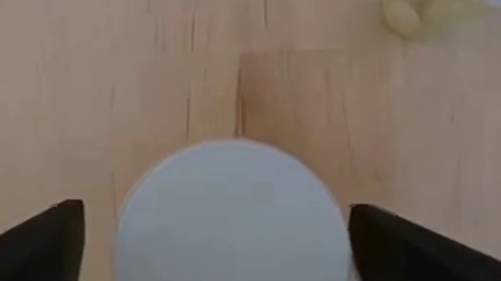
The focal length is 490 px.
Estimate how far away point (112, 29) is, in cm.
16.0
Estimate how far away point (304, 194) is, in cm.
9.0
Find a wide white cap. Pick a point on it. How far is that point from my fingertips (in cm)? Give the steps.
Where the fingertips would meet: at (226, 230), depth ~ 11.0 cm
Wide white cap: at (233, 253), depth ~ 9.1 cm
Ahead = object depth - fingertip depth = 9.1 - 11.0 = -1.9 cm
Right of the fingertips ~ -0.1 cm
Down from the fingertips ~ 0.1 cm
Total distance = sqrt(ahead**2 + right**2 + down**2) = sqrt((-1.9)**2 + (-0.1)**2 + 0.1**2) = 1.9 cm
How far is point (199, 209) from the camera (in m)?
0.092
